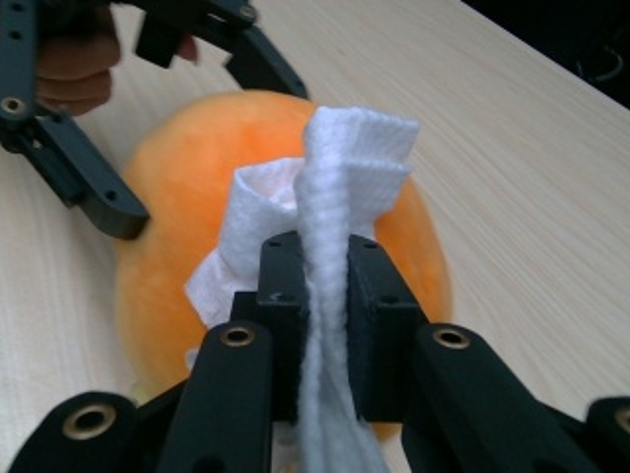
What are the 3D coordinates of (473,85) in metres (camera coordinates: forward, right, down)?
(0.426, 0.151, -0.145)

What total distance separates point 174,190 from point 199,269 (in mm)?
23

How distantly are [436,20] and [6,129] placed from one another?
0.507 m

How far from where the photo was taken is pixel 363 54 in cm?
41.6

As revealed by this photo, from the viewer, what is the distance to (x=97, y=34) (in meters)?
0.169

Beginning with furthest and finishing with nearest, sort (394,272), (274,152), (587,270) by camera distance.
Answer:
(587,270)
(274,152)
(394,272)

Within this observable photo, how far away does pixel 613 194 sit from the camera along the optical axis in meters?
0.357

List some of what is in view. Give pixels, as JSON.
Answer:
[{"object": "white wipe", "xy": [341, 168]}]

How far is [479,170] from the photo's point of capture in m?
0.336

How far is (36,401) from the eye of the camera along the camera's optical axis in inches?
6.35

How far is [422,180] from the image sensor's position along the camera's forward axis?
0.311 m

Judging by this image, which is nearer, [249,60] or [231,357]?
[231,357]

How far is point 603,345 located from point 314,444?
240 millimetres

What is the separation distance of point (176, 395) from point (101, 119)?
263 millimetres

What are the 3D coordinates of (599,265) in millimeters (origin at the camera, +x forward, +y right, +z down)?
(297, 185, 19)

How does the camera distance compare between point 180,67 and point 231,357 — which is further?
point 180,67

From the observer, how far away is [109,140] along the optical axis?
263mm

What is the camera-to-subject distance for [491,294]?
0.258 meters
